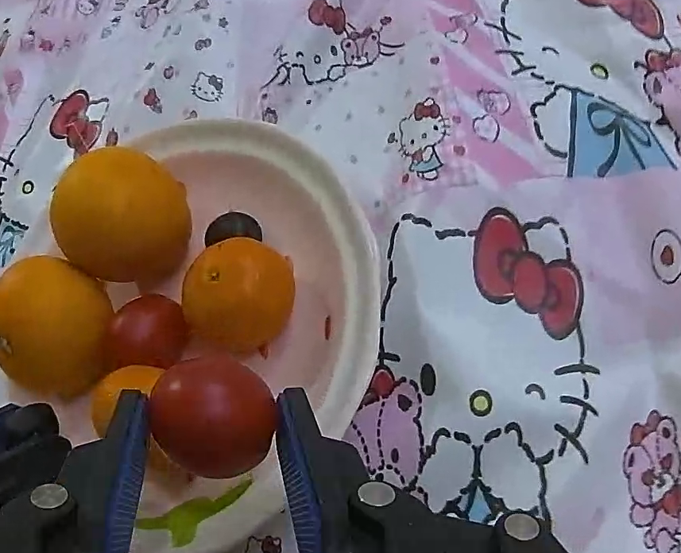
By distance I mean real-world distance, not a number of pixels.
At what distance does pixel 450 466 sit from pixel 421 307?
5.3 centimetres

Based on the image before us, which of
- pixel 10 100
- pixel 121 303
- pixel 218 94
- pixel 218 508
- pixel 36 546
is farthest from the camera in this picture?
pixel 10 100

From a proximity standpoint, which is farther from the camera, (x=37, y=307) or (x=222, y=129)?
(x=222, y=129)

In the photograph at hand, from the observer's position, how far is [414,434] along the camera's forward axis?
0.495ft

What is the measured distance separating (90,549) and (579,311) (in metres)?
0.156

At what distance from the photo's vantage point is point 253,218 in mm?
205

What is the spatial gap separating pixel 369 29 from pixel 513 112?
0.302 feet

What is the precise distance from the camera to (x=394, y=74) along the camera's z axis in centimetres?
21.1

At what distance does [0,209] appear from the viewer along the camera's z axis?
0.830ft

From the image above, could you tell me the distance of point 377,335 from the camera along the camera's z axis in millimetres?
152

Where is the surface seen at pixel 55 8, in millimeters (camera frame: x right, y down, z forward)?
(-218, -225, 306)

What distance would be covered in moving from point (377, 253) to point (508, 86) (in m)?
0.097

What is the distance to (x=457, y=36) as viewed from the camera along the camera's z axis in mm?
207

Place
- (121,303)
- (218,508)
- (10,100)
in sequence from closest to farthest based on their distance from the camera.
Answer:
(218,508)
(121,303)
(10,100)

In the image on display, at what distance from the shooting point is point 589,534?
13.0 cm

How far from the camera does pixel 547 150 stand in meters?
0.174

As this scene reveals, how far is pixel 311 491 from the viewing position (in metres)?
0.082

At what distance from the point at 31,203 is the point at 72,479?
234 millimetres

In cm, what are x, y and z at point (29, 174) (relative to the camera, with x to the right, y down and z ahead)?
(-19.1, -6.6, 25.6)

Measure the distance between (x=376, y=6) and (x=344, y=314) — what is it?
0.557 feet

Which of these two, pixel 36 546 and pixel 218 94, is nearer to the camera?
pixel 36 546

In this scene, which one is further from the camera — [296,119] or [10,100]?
[10,100]

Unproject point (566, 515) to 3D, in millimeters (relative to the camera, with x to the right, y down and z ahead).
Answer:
(77, 73, 131)
